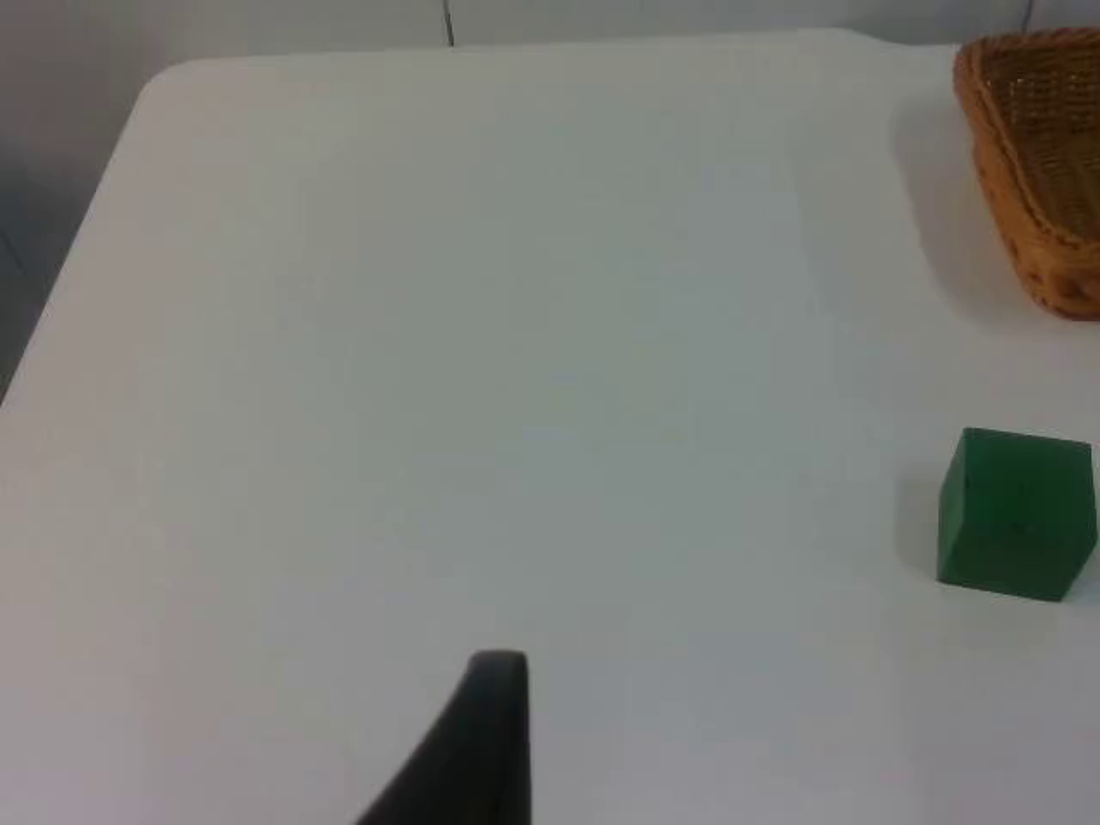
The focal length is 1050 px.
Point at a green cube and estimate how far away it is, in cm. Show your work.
Pixel: (1014, 513)
Edges: (1008, 593), (1029, 436)
Span in pixels = √((1029 − 1008)² + (593 − 436)²) = 158 px
Actual span ≈ 6.5 cm
Depth = focal length × actual span / span in pixels = 1050 × 6.5 / 158 = 43.2 cm
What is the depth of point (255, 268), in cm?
60.2
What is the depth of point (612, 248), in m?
0.599
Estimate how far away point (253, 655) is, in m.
0.442
